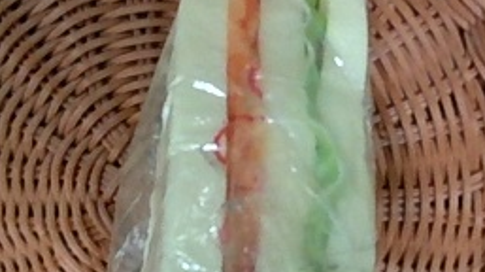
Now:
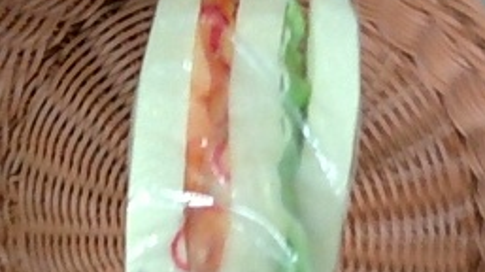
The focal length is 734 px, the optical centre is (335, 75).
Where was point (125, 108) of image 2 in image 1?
[38, 32]
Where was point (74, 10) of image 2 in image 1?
out of view
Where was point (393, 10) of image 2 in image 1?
out of view
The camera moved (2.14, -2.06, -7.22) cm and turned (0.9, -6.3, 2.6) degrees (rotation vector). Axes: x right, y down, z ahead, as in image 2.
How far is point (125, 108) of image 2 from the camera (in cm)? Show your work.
In image 1: (38, 32)
Lens distortion: small
Without the rotation = (38, 32) rotated by (-0.9, 6.3, -2.6) degrees = (127, 56)
Disparity in y = 56 − 108 = -52 px
Pixels from centre = 56 − 75 = -19 px
Depth = (focal length × move down − pixels from centre × move ahead) / disparity = (734 × (-2.06) − (-19) × (-7.22)) / (-52) = (-1512.04 − 137.18) / (-52) = -1649.22 / (-52) = 31.7 cm
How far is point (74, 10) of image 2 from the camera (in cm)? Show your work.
In image 1: out of view, so can't triangulate
Depth ≈ 31.0 cm
